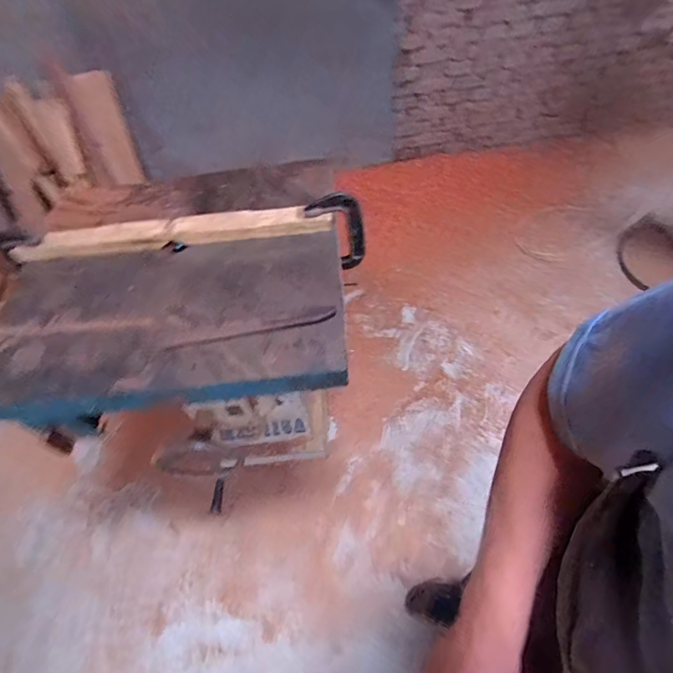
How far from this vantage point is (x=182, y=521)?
1.298 meters

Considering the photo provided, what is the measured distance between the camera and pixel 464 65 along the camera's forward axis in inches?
71.84

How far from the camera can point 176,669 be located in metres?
1.109

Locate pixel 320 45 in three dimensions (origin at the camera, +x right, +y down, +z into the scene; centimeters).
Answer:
(-6.4, -117.3, 173.8)

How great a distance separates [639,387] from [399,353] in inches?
52.56

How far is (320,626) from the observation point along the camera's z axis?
45.17 inches

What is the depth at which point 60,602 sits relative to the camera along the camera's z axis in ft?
4.144

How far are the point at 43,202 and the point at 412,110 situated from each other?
166.5 centimetres

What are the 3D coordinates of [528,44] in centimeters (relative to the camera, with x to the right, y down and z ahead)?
(80.1, -121.7, 179.6)

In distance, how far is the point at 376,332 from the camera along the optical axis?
5.387 ft

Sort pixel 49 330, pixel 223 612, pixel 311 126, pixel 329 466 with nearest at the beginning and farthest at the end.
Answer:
1. pixel 49 330
2. pixel 223 612
3. pixel 329 466
4. pixel 311 126

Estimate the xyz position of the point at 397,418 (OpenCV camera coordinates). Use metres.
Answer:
(0.201, 0.271, 1.425)

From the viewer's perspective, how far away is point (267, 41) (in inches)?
67.72

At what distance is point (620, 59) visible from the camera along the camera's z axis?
1.920 metres

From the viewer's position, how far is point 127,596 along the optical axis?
1.271m

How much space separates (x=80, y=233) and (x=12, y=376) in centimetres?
32.0

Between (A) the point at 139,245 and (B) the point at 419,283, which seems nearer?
(A) the point at 139,245

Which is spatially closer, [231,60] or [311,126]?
[231,60]

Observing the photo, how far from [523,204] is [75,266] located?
73.83 inches

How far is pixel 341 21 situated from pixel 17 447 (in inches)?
75.40

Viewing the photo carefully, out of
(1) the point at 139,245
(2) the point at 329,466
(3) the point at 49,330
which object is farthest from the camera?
(2) the point at 329,466

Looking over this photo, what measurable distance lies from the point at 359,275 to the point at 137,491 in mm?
1135

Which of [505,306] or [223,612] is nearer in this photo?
[223,612]
